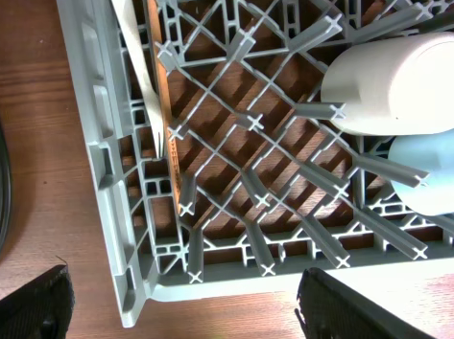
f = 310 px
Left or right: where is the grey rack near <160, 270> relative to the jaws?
left

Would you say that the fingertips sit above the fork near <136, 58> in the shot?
no

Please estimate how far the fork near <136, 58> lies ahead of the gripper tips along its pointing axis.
20.6 centimetres

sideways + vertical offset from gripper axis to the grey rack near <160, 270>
2.7 centimetres to the left / 15.3 centimetres down

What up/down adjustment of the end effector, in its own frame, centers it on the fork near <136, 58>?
4.7 centimetres up

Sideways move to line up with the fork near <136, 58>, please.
4.3 centimetres to the left

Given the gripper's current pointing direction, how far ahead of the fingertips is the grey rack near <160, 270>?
17.2 centimetres

